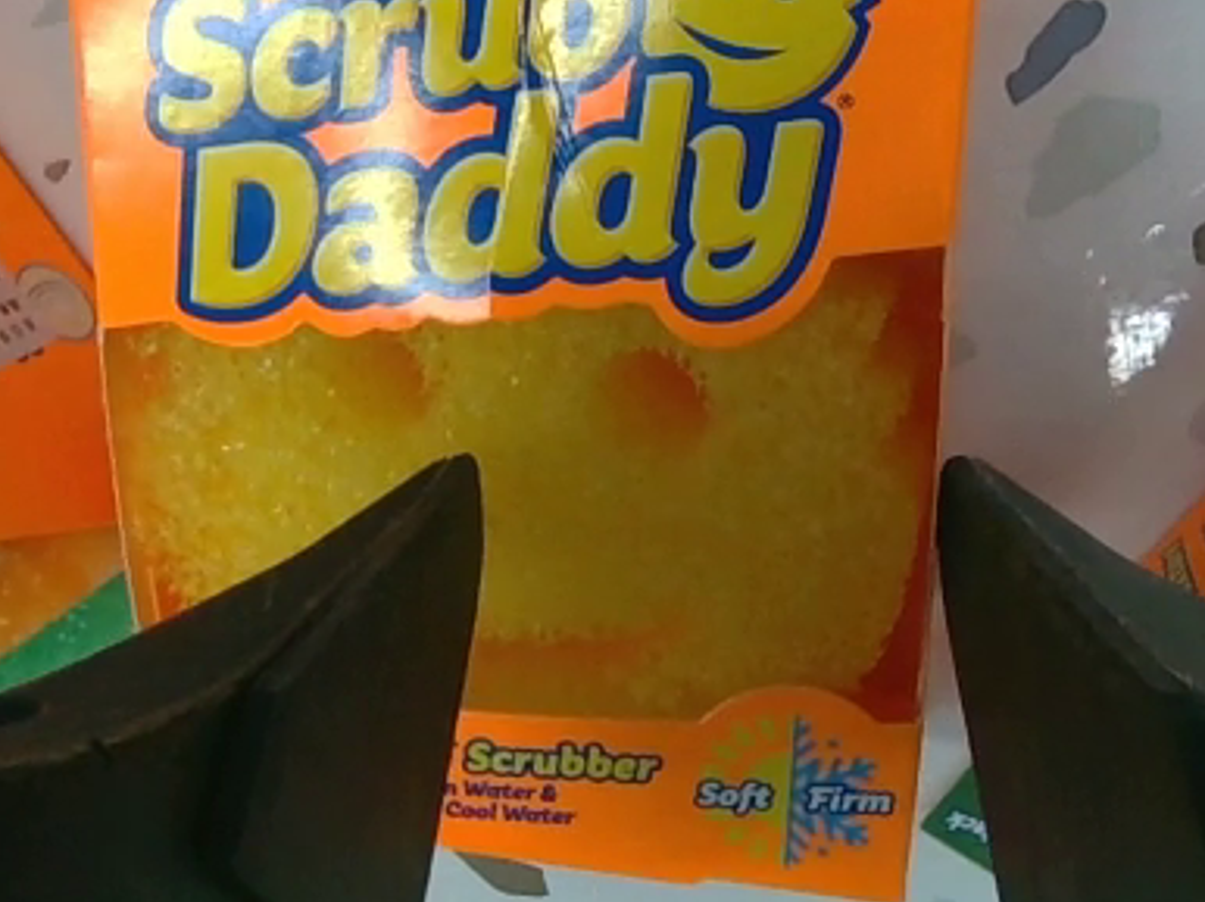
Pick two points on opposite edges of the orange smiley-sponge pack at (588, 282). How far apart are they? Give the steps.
Actual span: about 9.9 cm
Endpoints: (101, 282), (944, 282)
Span in the image = 944 - 101 = 843 px
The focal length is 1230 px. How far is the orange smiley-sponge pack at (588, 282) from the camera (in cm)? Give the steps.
Depth = focal length * actual span / span in the image = 1230 * 9.9 / 843 = 14.4 cm
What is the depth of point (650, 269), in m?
0.14
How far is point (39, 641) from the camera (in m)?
0.18
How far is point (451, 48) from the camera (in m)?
0.13
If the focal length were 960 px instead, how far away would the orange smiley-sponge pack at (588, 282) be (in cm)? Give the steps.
Depth = focal length * actual span / span in the image = 960 * 9.9 / 843 = 11.3 cm
